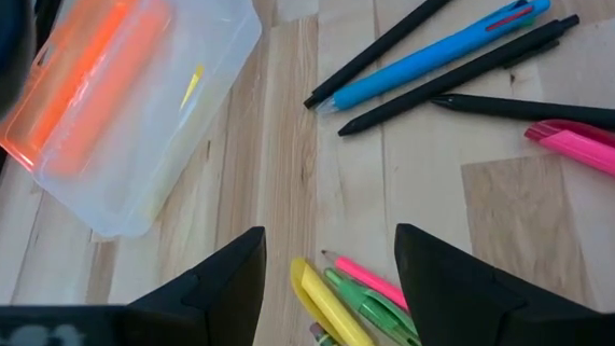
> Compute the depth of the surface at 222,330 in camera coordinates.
around 64 mm
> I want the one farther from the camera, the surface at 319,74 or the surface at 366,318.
the surface at 319,74
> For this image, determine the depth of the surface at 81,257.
around 298 mm
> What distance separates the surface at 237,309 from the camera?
around 73 mm
